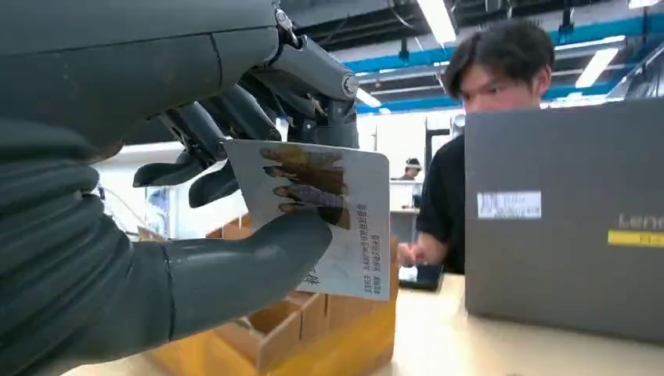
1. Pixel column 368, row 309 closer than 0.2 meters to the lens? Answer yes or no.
no
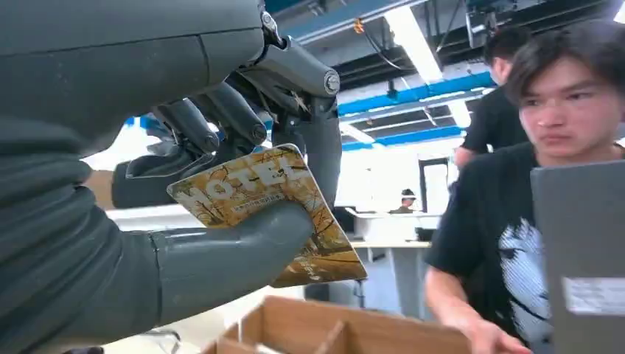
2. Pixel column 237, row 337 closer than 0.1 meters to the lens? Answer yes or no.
no
